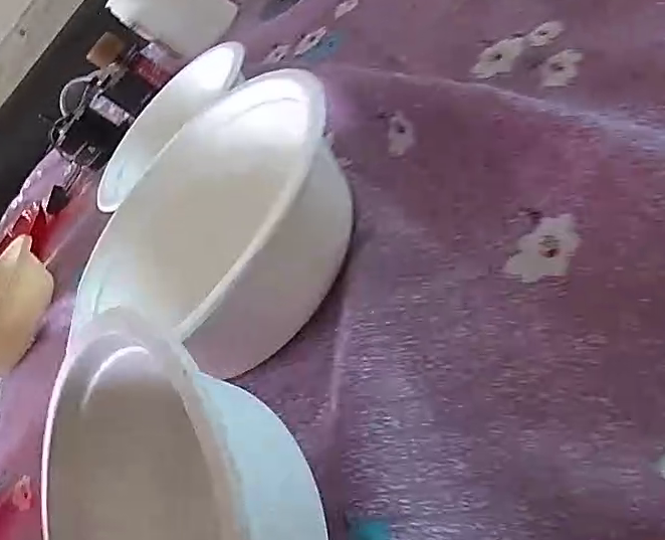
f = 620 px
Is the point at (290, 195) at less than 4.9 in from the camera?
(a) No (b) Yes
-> a
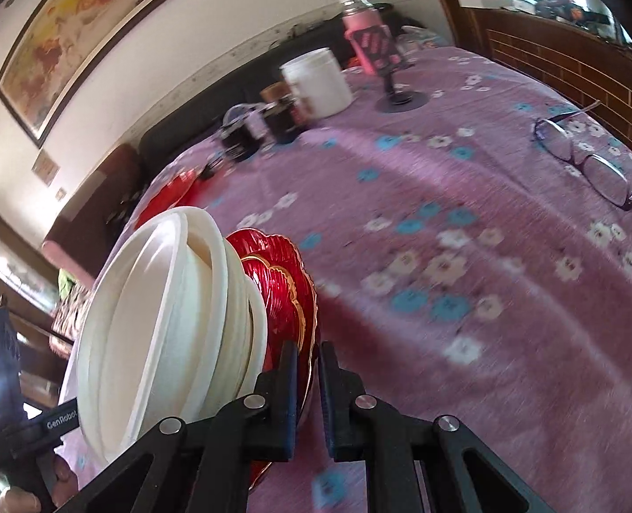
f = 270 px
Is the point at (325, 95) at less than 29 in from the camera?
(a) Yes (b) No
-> a
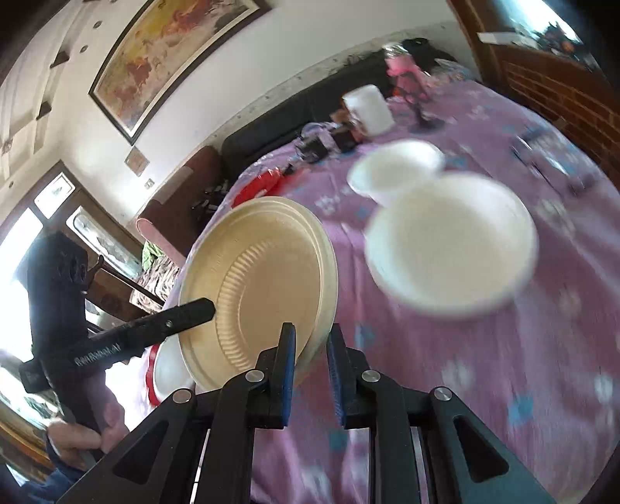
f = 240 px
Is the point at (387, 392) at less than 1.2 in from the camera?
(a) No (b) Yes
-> a
